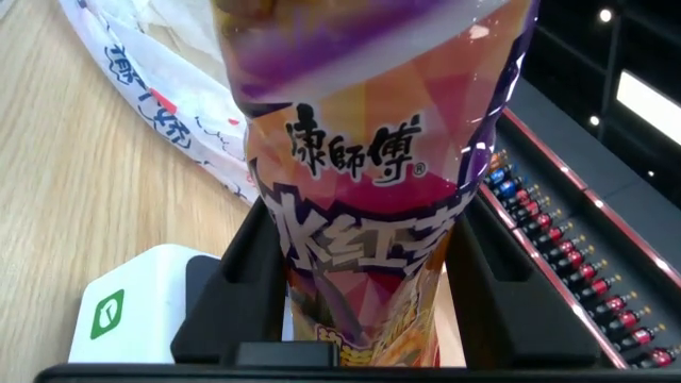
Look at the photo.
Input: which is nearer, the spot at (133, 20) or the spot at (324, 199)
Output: spot at (324, 199)
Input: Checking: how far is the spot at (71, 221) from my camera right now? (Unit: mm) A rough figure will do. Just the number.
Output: 185
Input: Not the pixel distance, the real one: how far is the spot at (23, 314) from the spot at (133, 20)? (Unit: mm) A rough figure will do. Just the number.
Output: 232
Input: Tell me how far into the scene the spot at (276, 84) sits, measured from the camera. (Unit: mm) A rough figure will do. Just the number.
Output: 62
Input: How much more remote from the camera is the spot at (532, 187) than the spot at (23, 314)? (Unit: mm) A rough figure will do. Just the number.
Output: 2029
